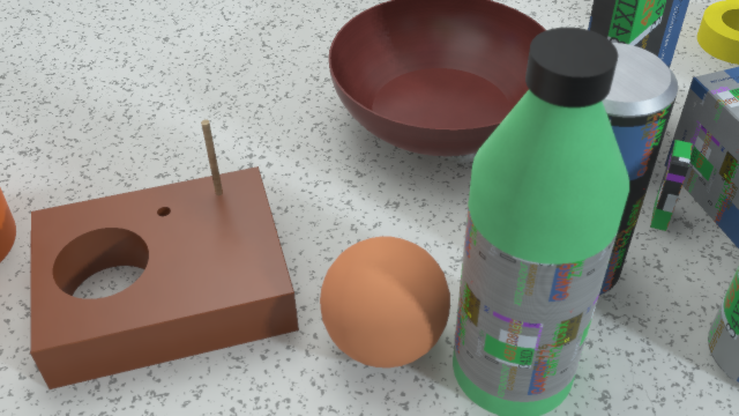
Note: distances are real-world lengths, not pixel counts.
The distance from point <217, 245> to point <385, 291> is 10.8 centimetres.
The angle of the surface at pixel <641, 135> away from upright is 0 deg.
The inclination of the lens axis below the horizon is 45 deg.
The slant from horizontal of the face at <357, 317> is 56 deg.
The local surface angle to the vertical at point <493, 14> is 12 deg.
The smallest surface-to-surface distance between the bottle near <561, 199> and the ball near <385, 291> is 0.4 centimetres.
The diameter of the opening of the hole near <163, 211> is 0.8 centimetres.
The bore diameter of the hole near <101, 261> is 4.9 centimetres.
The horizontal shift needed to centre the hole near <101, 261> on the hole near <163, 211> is 4.5 centimetres.
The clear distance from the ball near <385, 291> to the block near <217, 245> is 1.4 centimetres.
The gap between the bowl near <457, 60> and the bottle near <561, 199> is 9.8 centimetres.
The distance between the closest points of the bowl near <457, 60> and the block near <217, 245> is 6.8 centimetres.
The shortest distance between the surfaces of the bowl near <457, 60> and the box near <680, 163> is 7.7 centimetres.
